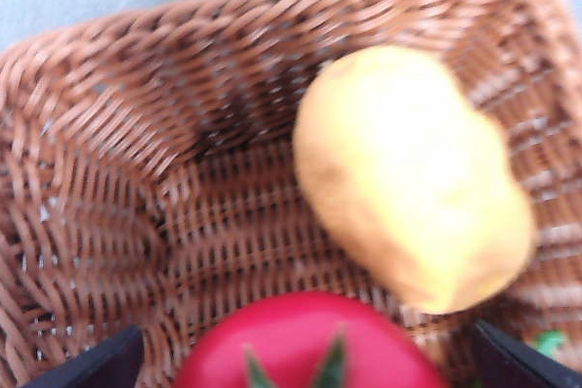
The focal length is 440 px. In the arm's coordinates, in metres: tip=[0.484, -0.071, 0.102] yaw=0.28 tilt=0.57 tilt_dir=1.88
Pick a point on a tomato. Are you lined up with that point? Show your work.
Tomato: at (308, 385)
Spot straight below the gripper: (312, 335)
Offset right in the image ≈ -0.001 m
Offset up in the image ≈ -0.012 m
Image right, in the arm's axes = (cos(yaw), sin(yaw)) = (cos(0.28), sin(0.28)) = (0.961, 0.276)
Image up, in the arm's axes = (-sin(yaw), cos(yaw)) = (-0.276, 0.961)
Move = offset right · image right + offset up · image up = -0.001 · (0.961, 0.276) + (-0.012) · (-0.276, 0.961) = (0.002, -0.012) m
New position = tip + move = (0.484, -0.071) + (0.002, -0.012) = (0.486, -0.083) m
Length of the move = √(0.002² + (-0.012)²) = 0.012 m
Lined up (within 0.02 m)? 0.012 < 0.02, so yes
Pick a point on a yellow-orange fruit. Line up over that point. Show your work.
Yellow-orange fruit: at (410, 170)
Spot straight below the gripper: (312, 335)
Offset right in the image ≈ 0.030 m
Offset up in the image ≈ 0.047 m
Image right, in the arm's axes = (cos(yaw), sin(yaw)) = (cos(0.28), sin(0.28)) = (0.961, 0.276)
Image up, in the arm's axes = (-sin(yaw), cos(yaw)) = (-0.276, 0.961)
Move = offset right · image right + offset up · image up = 0.030 · (0.961, 0.276) + 0.047 · (-0.276, 0.961) = (0.016, 0.053) m
New position = tip + move = (0.484, -0.071) + (0.016, 0.053) = (0.500, -0.018) m
Length of the move = √(0.016² + 0.053²) = 0.055 m
Lined up to begin with (within 0.02 m)? 0.055 ≥ 0.02, so no
